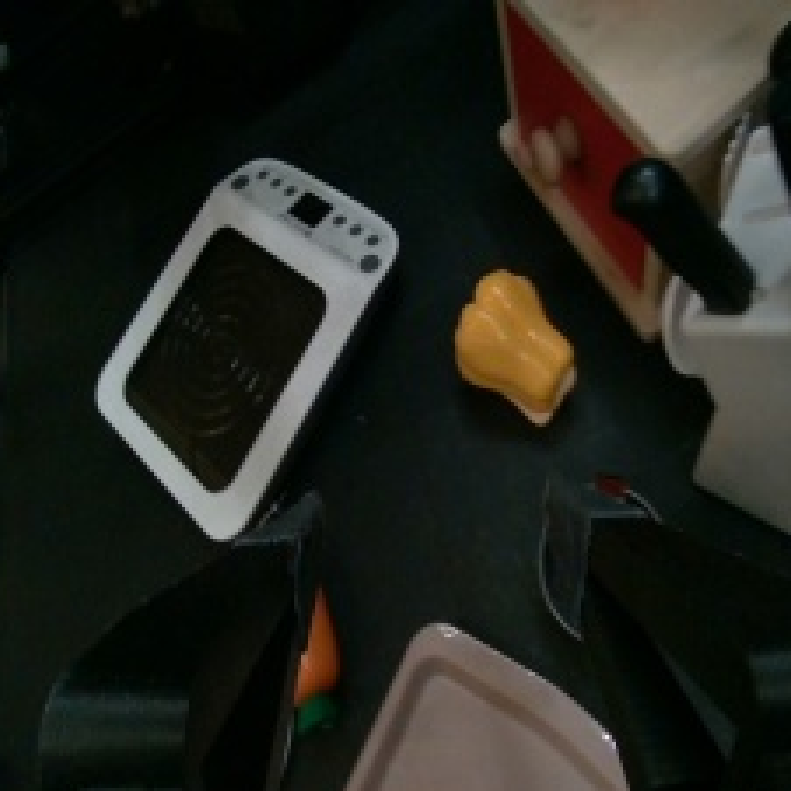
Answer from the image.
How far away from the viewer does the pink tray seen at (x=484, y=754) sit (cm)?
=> 26.7 cm
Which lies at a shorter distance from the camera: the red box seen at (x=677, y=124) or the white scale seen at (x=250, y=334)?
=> The red box
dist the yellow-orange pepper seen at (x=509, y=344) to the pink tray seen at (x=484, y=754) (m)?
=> 0.152 m
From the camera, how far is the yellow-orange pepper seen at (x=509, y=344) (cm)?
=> 28.0 cm
